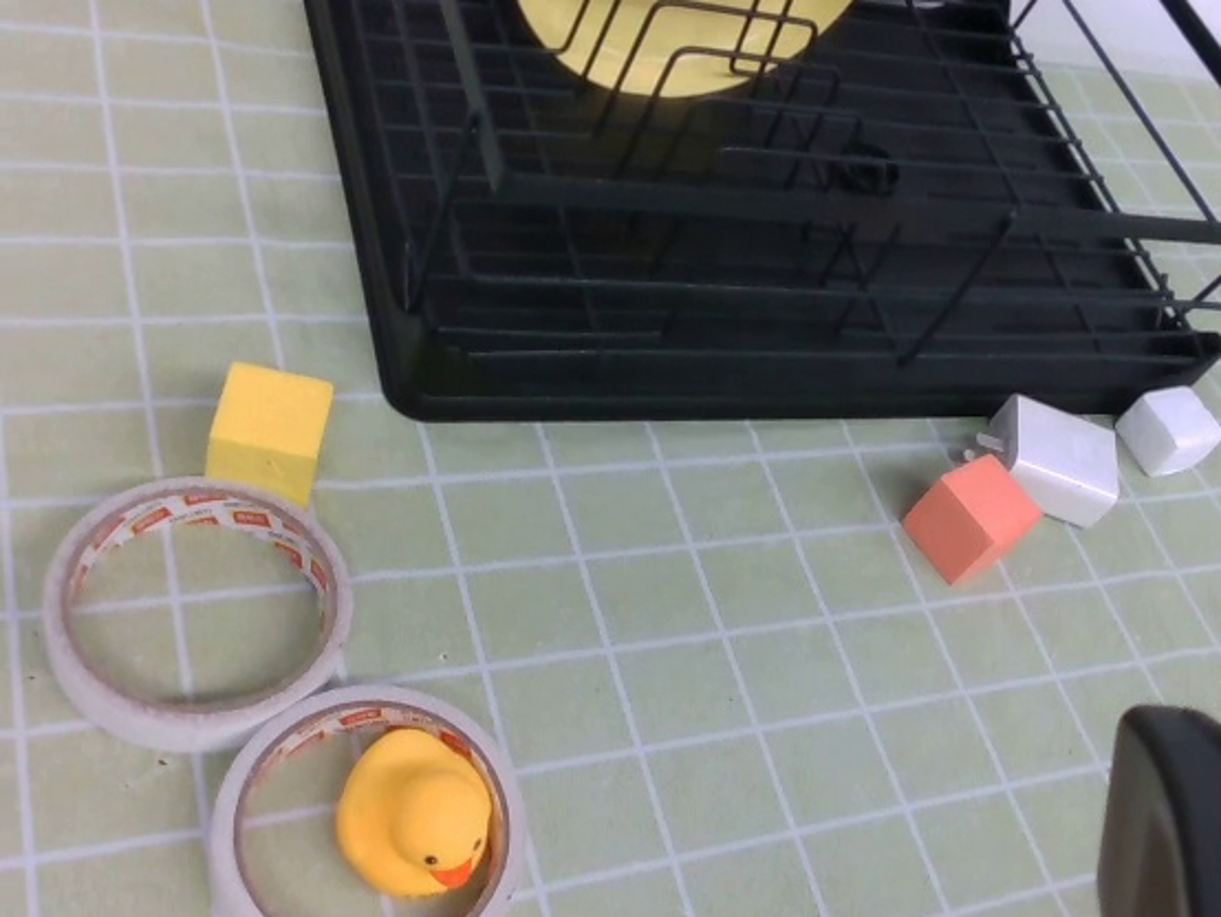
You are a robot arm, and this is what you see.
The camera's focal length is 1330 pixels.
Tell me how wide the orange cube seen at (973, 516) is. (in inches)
2.0

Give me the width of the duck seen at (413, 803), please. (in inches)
2.0

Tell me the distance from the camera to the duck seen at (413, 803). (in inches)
15.7

